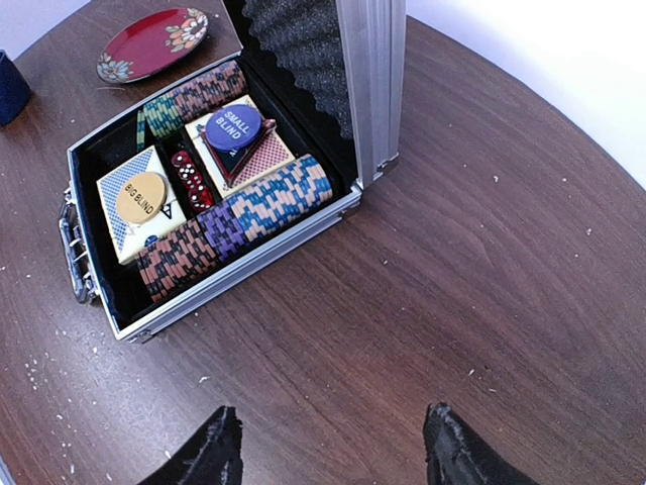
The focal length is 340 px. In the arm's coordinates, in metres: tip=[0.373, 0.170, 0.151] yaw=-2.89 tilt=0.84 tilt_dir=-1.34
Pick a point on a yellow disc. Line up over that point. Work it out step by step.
Yellow disc: at (142, 196)
Spot straight below the gripper: (329, 403)
Offset right in the picture ~ -0.146 m
Offset up in the picture ~ 0.146 m
Picture right, in the arm's axes = (cos(yaw), sin(yaw)) = (cos(-2.89), sin(-2.89)) = (-0.969, -0.249)
Picture up, in the arm's axes = (-sin(yaw), cos(yaw)) = (0.249, -0.969)
Move = offset right * picture right + offset up * picture up = -0.146 * (-0.969, -0.249) + 0.146 * (0.249, -0.969) = (0.178, -0.105) m
Goal = tip + move = (0.373, 0.170) + (0.178, -0.105) = (0.551, 0.065) m
Length of the move = sqrt(0.178**2 + (-0.105)**2) = 0.207 m
Already lined up (within 0.02 m)? 0.207 >= 0.02, so no
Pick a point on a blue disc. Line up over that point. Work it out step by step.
Blue disc: at (234, 126)
Spot straight below the gripper: (329, 403)
Offset right in the picture ~ -0.072 m
Offset up in the picture ~ 0.200 m
Picture right, in the arm's axes = (cos(yaw), sin(yaw)) = (cos(-2.89), sin(-2.89)) = (-0.969, -0.249)
Picture up, in the arm's axes = (-sin(yaw), cos(yaw)) = (0.249, -0.969)
Move = offset right * picture right + offset up * picture up = -0.072 * (-0.969, -0.249) + 0.200 * (0.249, -0.969) = (0.120, -0.176) m
Goal = tip + move = (0.373, 0.170) + (0.120, -0.176) = (0.493, -0.006) m
Length of the move = sqrt(0.120**2 + (-0.176)**2) = 0.213 m
Already lined up (within 0.02 m)? 0.213 >= 0.02, so no
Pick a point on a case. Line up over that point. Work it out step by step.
Case: at (321, 61)
Spot straight below the gripper: (329, 403)
Offset right in the picture ~ -0.003 m
Offset up in the picture ~ 0.195 m
Picture right, in the arm's axes = (cos(yaw), sin(yaw)) = (cos(-2.89), sin(-2.89)) = (-0.969, -0.249)
Picture up, in the arm's axes = (-sin(yaw), cos(yaw)) = (0.249, -0.969)
Move = offset right * picture right + offset up * picture up = -0.003 * (-0.969, -0.249) + 0.195 * (0.249, -0.969) = (0.051, -0.188) m
Goal = tip + move = (0.373, 0.170) + (0.051, -0.188) = (0.424, -0.018) m
Length of the move = sqrt(0.051**2 + (-0.188)**2) = 0.195 m
Already lined up (within 0.02 m)? 0.195 >= 0.02, so no
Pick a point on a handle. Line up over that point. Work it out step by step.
Handle: at (84, 287)
Spot straight below the gripper: (329, 403)
Offset right in the picture ~ -0.205 m
Offset up in the picture ~ 0.077 m
Picture right, in the arm's axes = (cos(yaw), sin(yaw)) = (cos(-2.89), sin(-2.89)) = (-0.969, -0.249)
Picture up, in the arm's axes = (-sin(yaw), cos(yaw)) = (0.249, -0.969)
Move = offset right * picture right + offset up * picture up = -0.205 * (-0.969, -0.249) + 0.077 * (0.249, -0.969) = (0.218, -0.024) m
Goal = tip + move = (0.373, 0.170) + (0.218, -0.024) = (0.591, 0.146) m
Length of the move = sqrt(0.218**2 + (-0.024)**2) = 0.219 m
Already lined up (within 0.02 m)? 0.219 >= 0.02, so no
